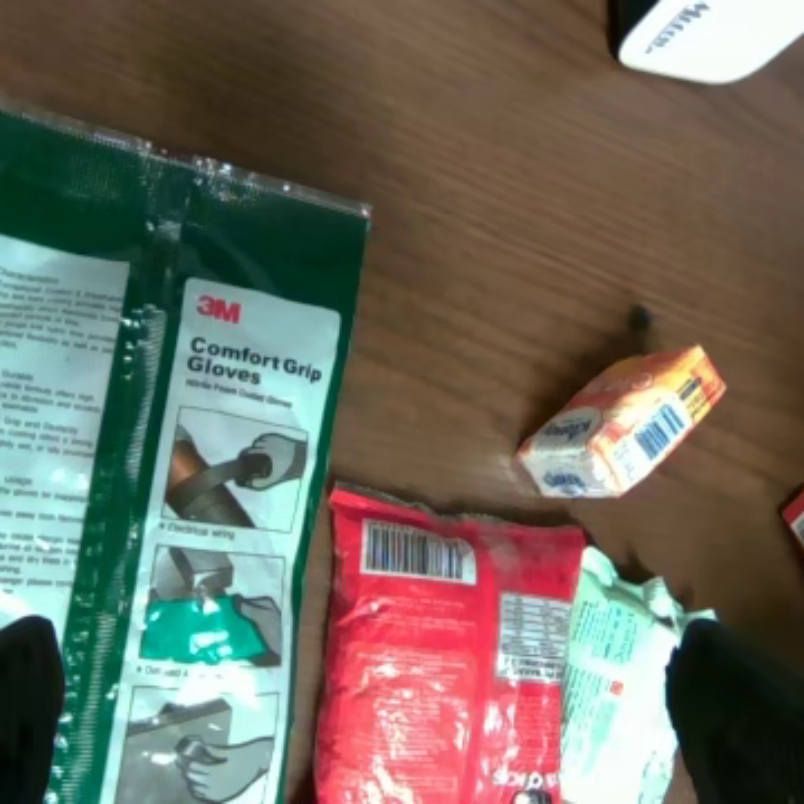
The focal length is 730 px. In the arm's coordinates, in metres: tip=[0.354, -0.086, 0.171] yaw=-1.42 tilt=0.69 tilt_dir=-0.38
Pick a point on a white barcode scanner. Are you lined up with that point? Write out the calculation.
White barcode scanner: pixel (695, 41)
Going straight down, the gripper lands at: (166, 559)
Offset right in the image: about 0.232 m
Offset up in the image: about 0.238 m
Image right, in the arm's axes = (cos(yaw), sin(yaw)) = (cos(-1.42), sin(-1.42)) = (0.150, -0.989)
Image up, in the arm's axes = (-sin(yaw), cos(yaw)) = (0.989, 0.150)
Move = offset right * image right + offset up * image up = 0.232 * (0.150, -0.989) + 0.238 * (0.989, 0.150) = (0.270, -0.194) m
Target = tip + move = (0.354, -0.086) + (0.270, -0.194) = (0.624, -0.280) m
Length of the move = sqrt(0.270^2 + (-0.194)^2) = 0.332 m
Lined up (within 0.02 m)? 0.332 >= 0.02, so no
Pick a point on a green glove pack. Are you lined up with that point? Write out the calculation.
Green glove pack: pixel (148, 304)
Going straight down, the gripper lands at: (166, 559)
Offset right in the image: about -0.010 m
Offset up in the image: about 0.087 m
Image right, in the arm's axes = (cos(yaw), sin(yaw)) = (cos(-1.42), sin(-1.42)) = (0.150, -0.989)
Image up, in the arm's axes = (-sin(yaw), cos(yaw)) = (0.989, 0.150)
Move = offset right * image right + offset up * image up = -0.010 * (0.150, -0.989) + 0.087 * (0.989, 0.150) = (0.085, 0.023) m
Target = tip + move = (0.354, -0.086) + (0.085, 0.023) = (0.439, -0.063) m
Length of the move = sqrt(0.085^2 + 0.023^2) = 0.088 m
Lined up (within 0.02 m)? 0.088 >= 0.02, so no
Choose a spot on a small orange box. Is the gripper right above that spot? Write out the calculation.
Small orange box: pixel (626, 420)
Going straight down, the gripper lands at: (166, 559)
Offset right in the image: about 0.164 m
Offset up in the image: about 0.051 m
Image right, in the arm's axes = (cos(yaw), sin(yaw)) = (cos(-1.42), sin(-1.42)) = (0.150, -0.989)
Image up, in the arm's axes = (-sin(yaw), cos(yaw)) = (0.989, 0.150)
Move = offset right * image right + offset up * image up = 0.164 * (0.150, -0.989) + 0.051 * (0.989, 0.150) = (0.075, -0.155) m
Target = tip + move = (0.354, -0.086) + (0.075, -0.155) = (0.429, -0.241) m
Length of the move = sqrt(0.075^2 + (-0.155)^2) = 0.172 m
Lined up (within 0.02 m)? 0.172 >= 0.02, so no
